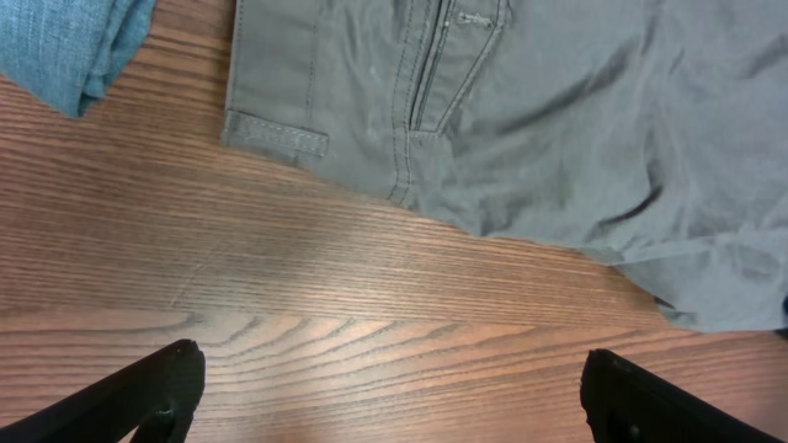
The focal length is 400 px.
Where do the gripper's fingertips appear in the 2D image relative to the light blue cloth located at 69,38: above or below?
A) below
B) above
A
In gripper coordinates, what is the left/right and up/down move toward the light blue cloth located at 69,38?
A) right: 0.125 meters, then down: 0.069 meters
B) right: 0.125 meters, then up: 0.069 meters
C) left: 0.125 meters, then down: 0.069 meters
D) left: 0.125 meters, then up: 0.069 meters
D
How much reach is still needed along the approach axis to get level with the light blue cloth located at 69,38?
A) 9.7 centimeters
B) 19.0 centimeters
A
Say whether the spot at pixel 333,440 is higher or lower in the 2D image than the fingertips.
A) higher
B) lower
B
